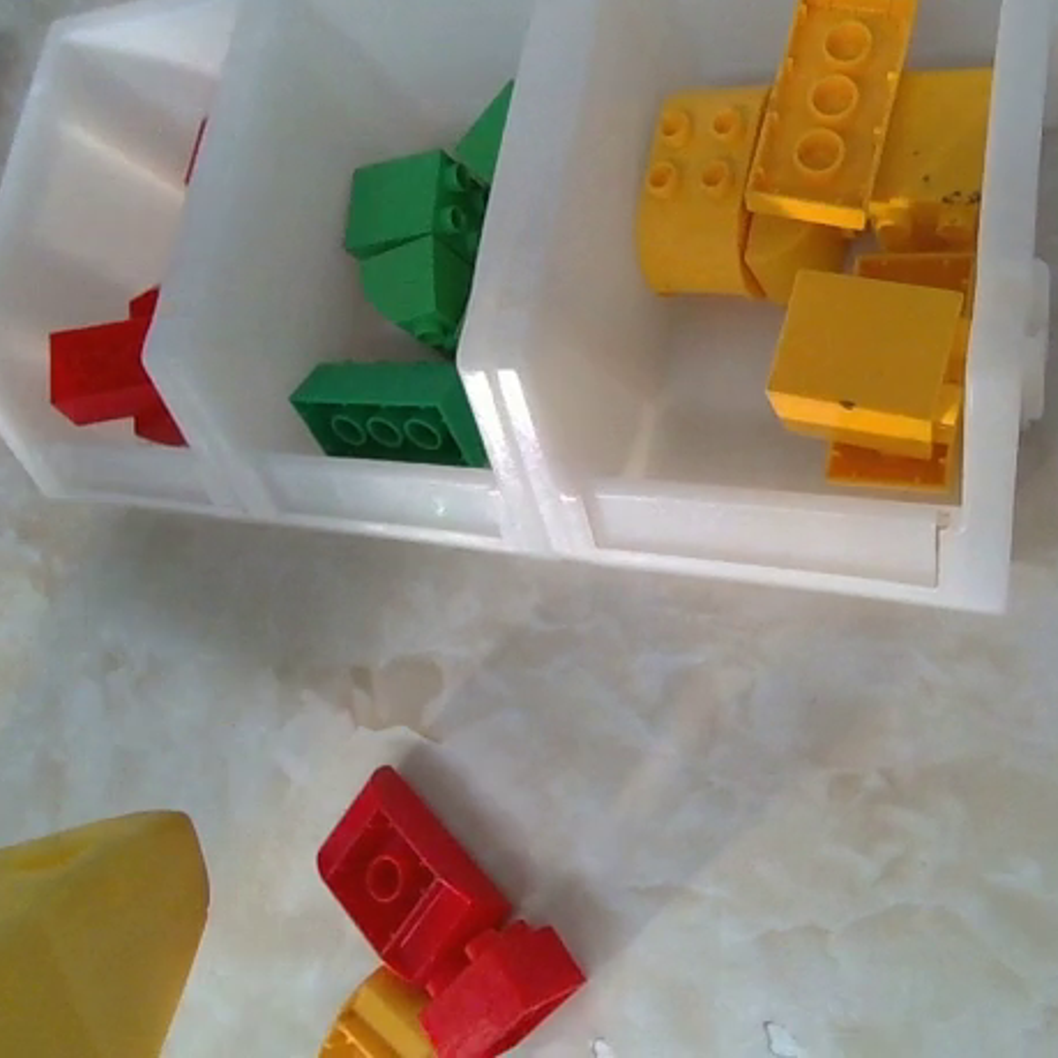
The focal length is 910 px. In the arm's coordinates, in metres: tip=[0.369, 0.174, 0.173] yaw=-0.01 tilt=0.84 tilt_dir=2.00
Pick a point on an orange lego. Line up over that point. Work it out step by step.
Orange lego: pixel (821, 137)
Where the gripper would land: (911, 811)
Offset right in the picture: about 0.001 m
Offset up in the picture: about 0.168 m
Picture right, in the arm's axes = (cos(yaw), sin(yaw)) = (cos(-0.01), sin(-0.01)) = (1.000, -0.010)
Picture up, in the arm's axes = (-sin(yaw), cos(yaw)) = (0.010, 1.000)
Move = offset right * picture right + offset up * picture up = 0.001 * (1.000, -0.010) + 0.168 * (0.010, 1.000) = (0.003, 0.168) m
New position = tip + move = (0.369, 0.174) + (0.003, 0.168) = (0.372, 0.342) m
Distance to move = sqrt(0.003^2 + 0.168^2) = 0.168 m
Lined up before the move (within 0.02 m)? 0.168 >= 0.02, so no
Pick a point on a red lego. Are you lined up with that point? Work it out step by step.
Red lego: pixel (413, 890)
Where the gripper would land: (911, 811)
Offset right in the picture: about -0.142 m
Offset up in the picture: about -0.022 m
Picture right, in the arm's axes = (cos(yaw), sin(yaw)) = (cos(-0.01), sin(-0.01)) = (1.000, -0.010)
Picture up, in the arm's axes = (-sin(yaw), cos(yaw)) = (0.010, 1.000)
Move = offset right * picture right + offset up * picture up = -0.142 * (1.000, -0.010) + (-0.022) * (0.010, 1.000) = (-0.142, -0.021) m
New position = tip + move = (0.369, 0.174) + (-0.142, -0.021) = (0.227, 0.153) m
Distance to move = sqrt((-0.142)^2 + (-0.021)^2) = 0.144 m
Lined up (within 0.02 m)? 0.144 >= 0.02, so no
